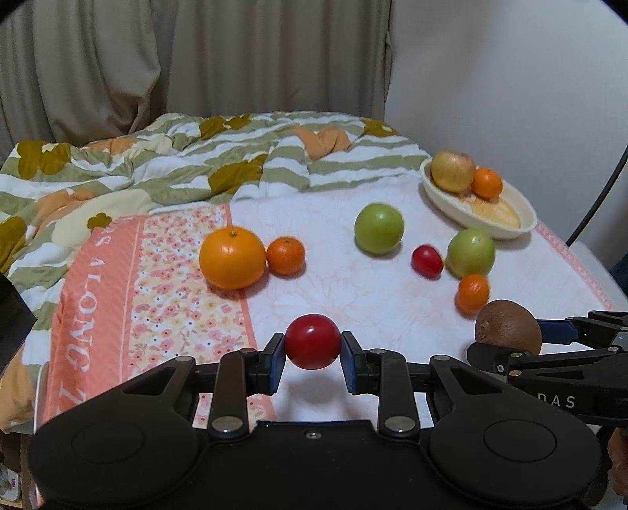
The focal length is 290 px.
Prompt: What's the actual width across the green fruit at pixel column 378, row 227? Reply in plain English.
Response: Measured across, the green fruit at pixel column 378, row 227 comes to 5.0 centimeters.

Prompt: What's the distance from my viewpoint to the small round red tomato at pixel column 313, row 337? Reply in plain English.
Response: The camera is separated from the small round red tomato at pixel column 313, row 337 by 13.9 centimeters.

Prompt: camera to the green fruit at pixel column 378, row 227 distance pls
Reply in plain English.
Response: The picture puts the green fruit at pixel column 378, row 227 at a depth of 28.1 centimeters.

